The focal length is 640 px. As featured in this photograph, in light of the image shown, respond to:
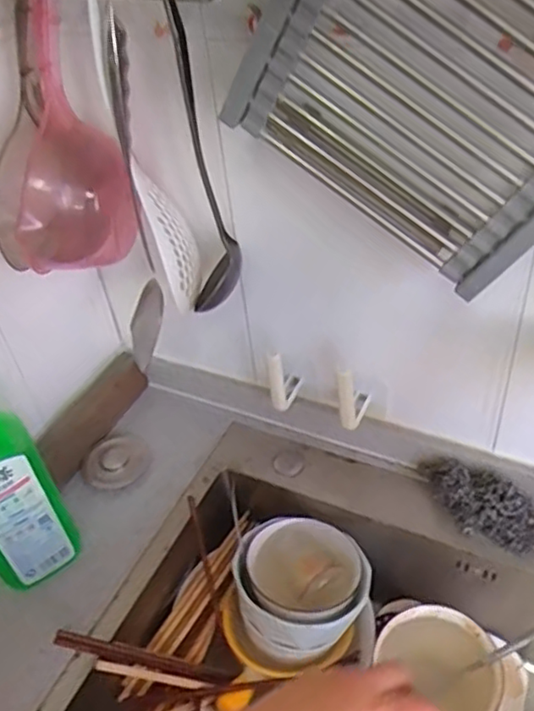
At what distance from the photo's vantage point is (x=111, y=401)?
0.795 meters

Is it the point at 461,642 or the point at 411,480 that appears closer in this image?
the point at 461,642

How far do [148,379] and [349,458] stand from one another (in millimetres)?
294

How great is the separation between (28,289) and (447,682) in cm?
60.5

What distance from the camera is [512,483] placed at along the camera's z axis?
687 mm

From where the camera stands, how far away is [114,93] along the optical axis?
56.3cm

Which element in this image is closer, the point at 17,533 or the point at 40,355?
the point at 17,533

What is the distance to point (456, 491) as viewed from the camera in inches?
27.06

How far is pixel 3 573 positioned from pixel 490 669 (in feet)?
1.683

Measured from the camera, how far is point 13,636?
2.103 ft

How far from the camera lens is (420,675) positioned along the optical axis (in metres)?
0.680

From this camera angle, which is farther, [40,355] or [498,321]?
[40,355]

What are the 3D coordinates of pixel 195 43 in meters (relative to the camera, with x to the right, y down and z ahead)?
(-0.063, -0.273, 0.551)

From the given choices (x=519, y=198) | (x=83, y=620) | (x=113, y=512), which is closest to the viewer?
(x=519, y=198)

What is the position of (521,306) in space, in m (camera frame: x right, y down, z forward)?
(0.232, -0.045, 0.586)

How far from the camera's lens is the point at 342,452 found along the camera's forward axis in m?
0.788

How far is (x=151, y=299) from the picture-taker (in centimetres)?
70.5

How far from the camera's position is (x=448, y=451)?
28.50 inches

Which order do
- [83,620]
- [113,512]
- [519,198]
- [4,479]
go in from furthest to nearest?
[113,512] > [83,620] > [4,479] > [519,198]

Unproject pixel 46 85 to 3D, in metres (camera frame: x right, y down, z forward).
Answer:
(-0.218, -0.267, 0.623)

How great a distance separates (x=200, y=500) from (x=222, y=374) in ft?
0.553

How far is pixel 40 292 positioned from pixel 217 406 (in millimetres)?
269

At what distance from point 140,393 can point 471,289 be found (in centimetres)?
52.1
